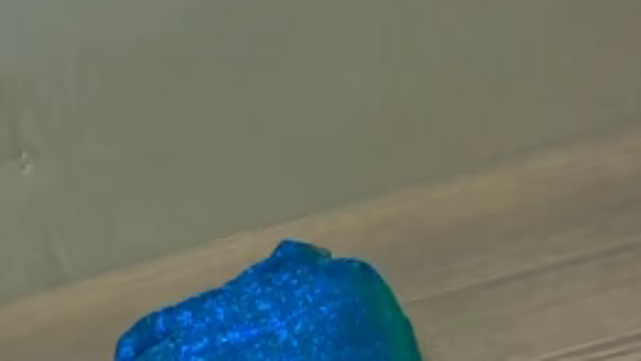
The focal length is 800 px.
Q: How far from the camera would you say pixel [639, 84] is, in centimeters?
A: 66.8 cm.
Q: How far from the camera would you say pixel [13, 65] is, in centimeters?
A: 55.9 cm.
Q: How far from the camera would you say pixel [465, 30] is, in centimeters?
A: 62.5 cm.
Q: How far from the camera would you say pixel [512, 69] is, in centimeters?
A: 64.3 cm.
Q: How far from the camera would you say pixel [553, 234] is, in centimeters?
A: 53.2 cm.
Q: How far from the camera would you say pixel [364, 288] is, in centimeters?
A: 41.8 cm.
